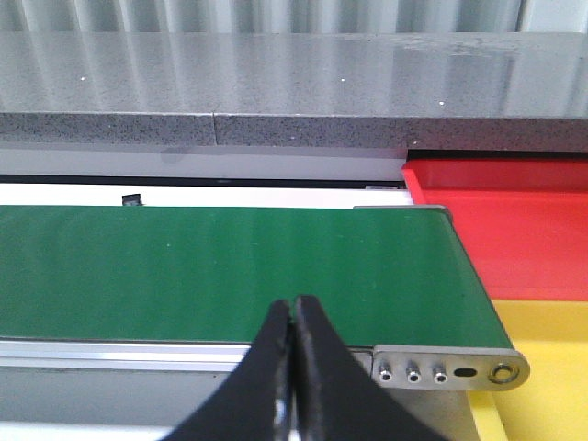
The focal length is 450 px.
> Q: how far are the fingertips from the yellow tray seen at (546, 409)?
Options: 245 mm | 140 mm
245 mm
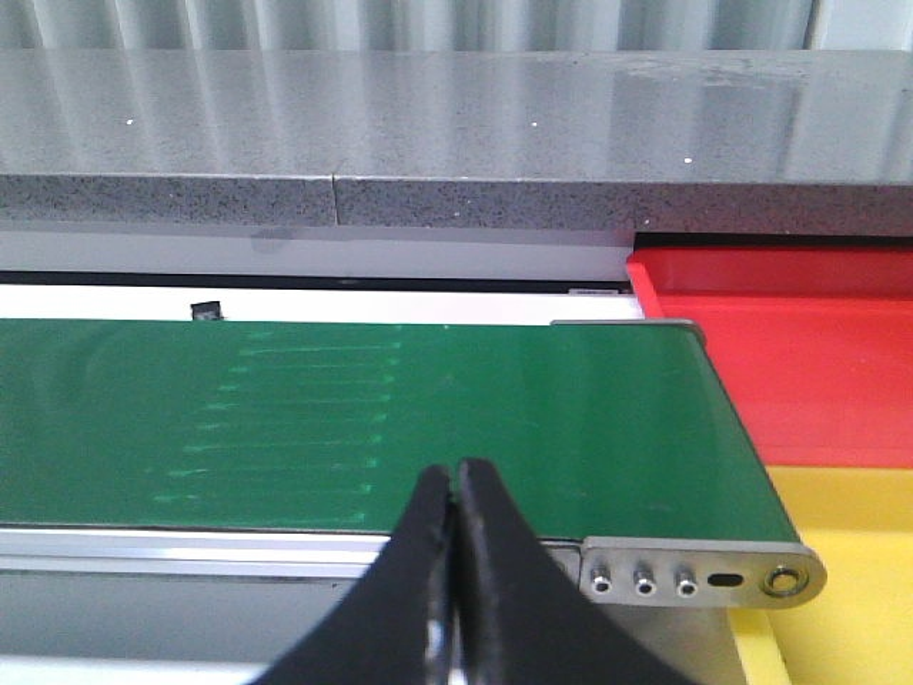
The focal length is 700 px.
> Q: how far are the fingertips from the yellow tray seen at (850, 635)?
Options: 245 mm | 125 mm | 33 mm | 64 mm
245 mm
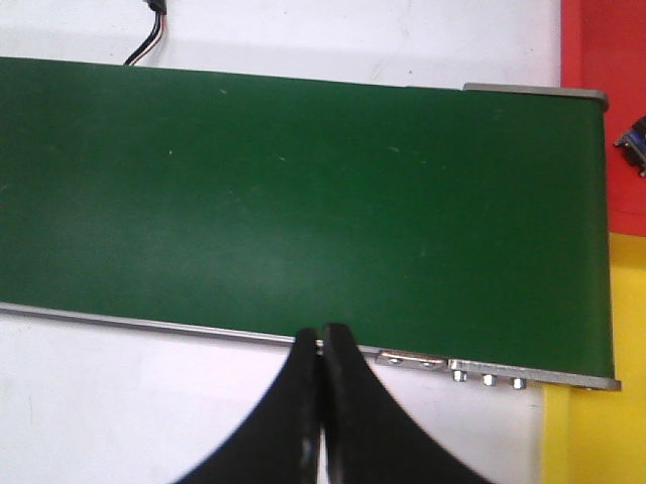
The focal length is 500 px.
> Q: how far are the fingertips from the red tray seen at (602, 30)?
Options: 181 mm | 260 mm | 374 mm | 537 mm
374 mm
